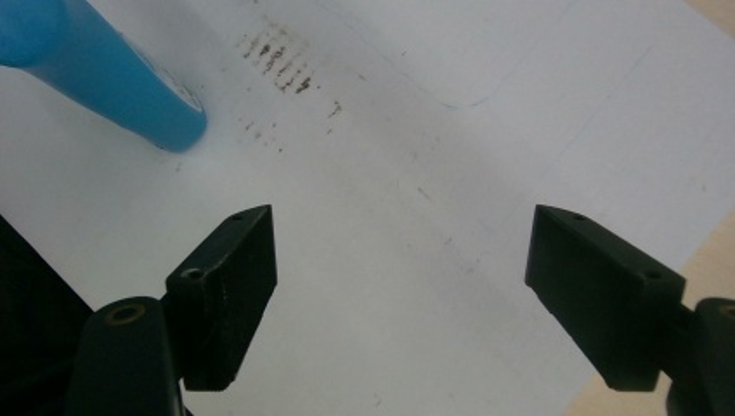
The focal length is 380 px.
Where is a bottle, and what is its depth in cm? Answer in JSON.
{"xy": [104, 82], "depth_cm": 18.8}
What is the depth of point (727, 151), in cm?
28.9
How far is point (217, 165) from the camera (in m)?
0.295
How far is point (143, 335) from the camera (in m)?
0.060
